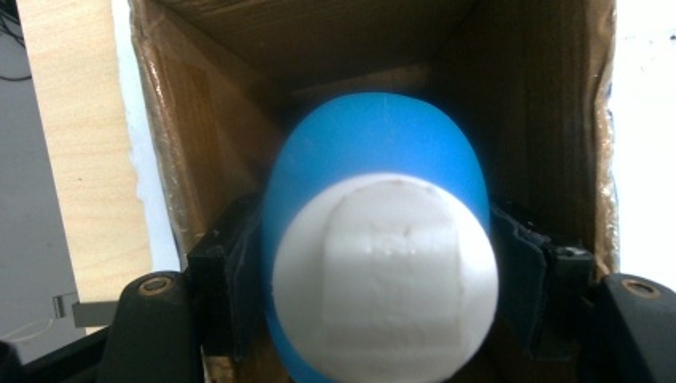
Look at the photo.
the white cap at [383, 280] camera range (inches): 2.3
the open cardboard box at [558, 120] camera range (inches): 3.3
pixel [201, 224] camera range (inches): 3.0
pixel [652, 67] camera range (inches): 8.6
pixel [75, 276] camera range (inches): 11.4
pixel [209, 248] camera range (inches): 2.7
